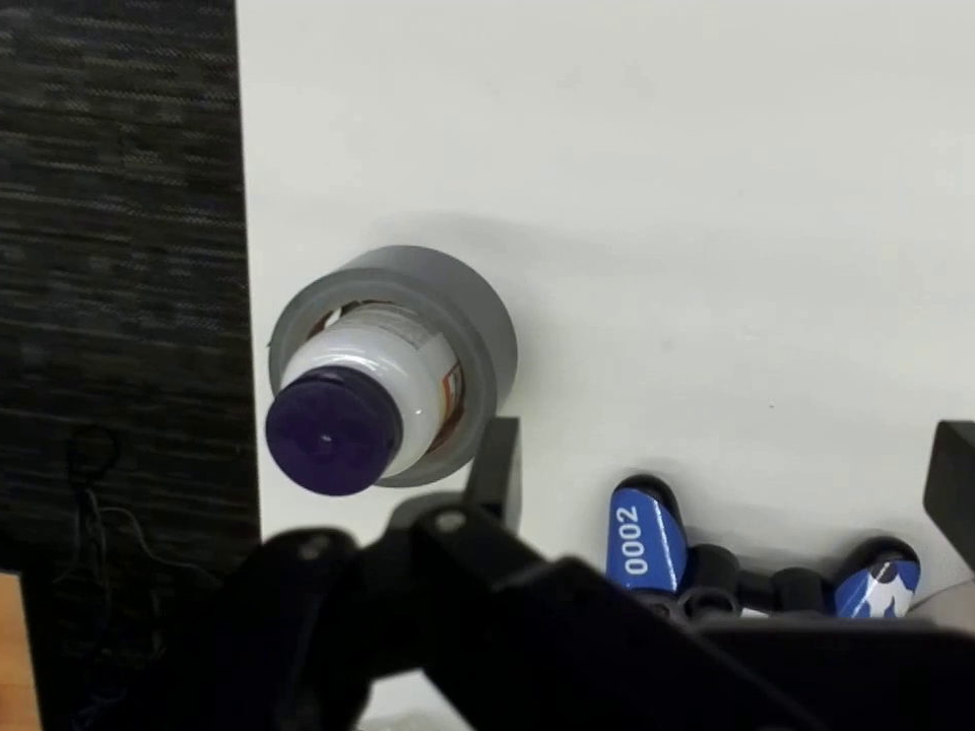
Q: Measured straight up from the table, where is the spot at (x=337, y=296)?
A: 5.1 cm
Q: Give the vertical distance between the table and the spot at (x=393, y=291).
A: 5.3 cm
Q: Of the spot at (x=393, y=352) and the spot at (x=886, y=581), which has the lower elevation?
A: The spot at (x=886, y=581)
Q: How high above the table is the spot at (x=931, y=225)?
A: 0.0 cm
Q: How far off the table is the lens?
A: 34.2 cm
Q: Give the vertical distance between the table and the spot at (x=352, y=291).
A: 5.2 cm
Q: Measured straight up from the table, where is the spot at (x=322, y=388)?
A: 11.9 cm
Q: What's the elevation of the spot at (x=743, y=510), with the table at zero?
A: 0.0 cm
